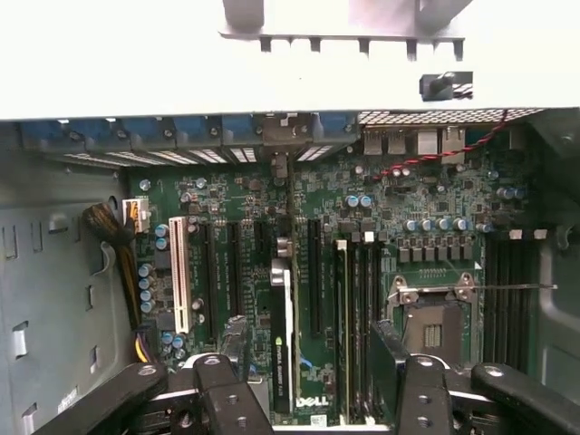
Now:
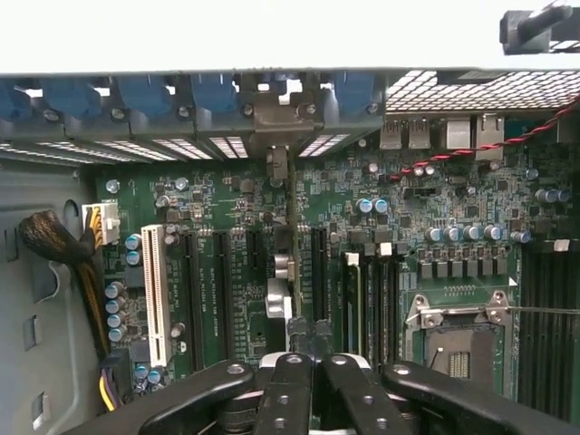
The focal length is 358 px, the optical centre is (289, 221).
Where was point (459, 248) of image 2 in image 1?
[432, 237]
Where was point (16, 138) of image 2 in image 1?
[95, 149]
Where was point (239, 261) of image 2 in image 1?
[248, 247]
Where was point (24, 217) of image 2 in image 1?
[86, 208]
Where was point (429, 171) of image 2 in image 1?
[405, 173]
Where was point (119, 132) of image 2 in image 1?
[168, 145]
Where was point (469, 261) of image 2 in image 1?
[440, 248]
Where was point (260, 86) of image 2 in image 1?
[268, 114]
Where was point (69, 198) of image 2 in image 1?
[111, 194]
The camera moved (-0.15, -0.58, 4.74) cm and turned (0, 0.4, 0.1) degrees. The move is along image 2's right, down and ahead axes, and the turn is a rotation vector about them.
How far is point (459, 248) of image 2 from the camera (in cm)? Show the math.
Same point in image 1: (432, 237)
Lens distortion: small
With the camera's turn undone = (432, 237) rotated by (0, -0.4, -0.1) degrees = (429, 237)
Parallax in x = 429 - 459 = -30 px
Pixels from centre = 429 - 289 = 140 px
Depth = (focal length × move right - pixels from centre × move ahead) / parallax = (358 × (-0.15) - 140 × 4.74) / (-30) = (-53.7 - 663.6) / (-30) = -717.3 / (-30) = 23.9 cm
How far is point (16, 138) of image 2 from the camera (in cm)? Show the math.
Same point in image 1: (95, 149)
Lens distortion: small
With the camera's turn undone = (95, 149) rotated by (0, -0.4, -0.1) degrees = (92, 149)
Parallax in x = 92 - 16 = 76 px
Pixels from centre = 92 - 289 = -197 px
Depth = (focal length × move right - pixels from centre × move ahead) / parallax = (358 × (-0.15) - (-197) × 4.74) / 76 = (-53.7 - (-933.78)) / 76 = 880.08 / 76 = 11.6 cm
